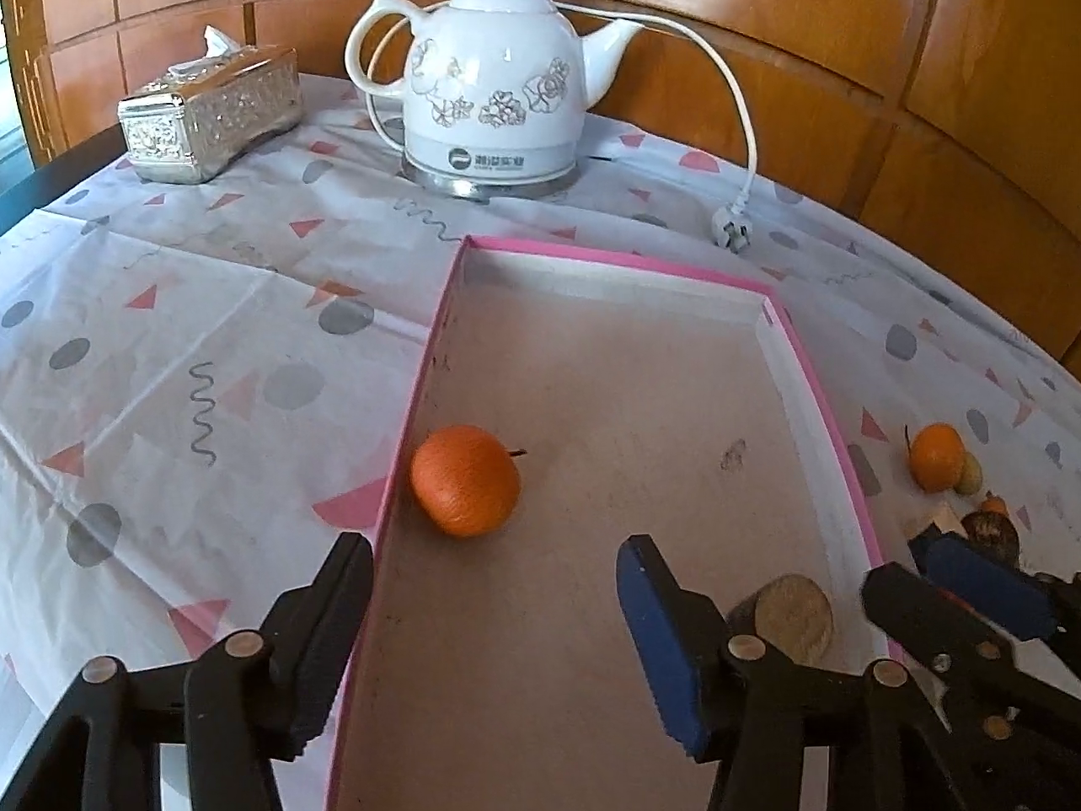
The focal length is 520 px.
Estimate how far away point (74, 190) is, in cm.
39.7
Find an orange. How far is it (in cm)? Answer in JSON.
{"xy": [465, 480], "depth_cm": 16.3}
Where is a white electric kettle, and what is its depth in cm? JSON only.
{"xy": [492, 79], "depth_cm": 30.9}
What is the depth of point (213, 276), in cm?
29.2
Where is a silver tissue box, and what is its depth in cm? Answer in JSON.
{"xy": [211, 113], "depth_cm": 36.2}
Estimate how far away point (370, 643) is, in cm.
15.0
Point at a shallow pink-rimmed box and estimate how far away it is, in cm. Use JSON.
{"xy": [818, 399], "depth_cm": 21.6}
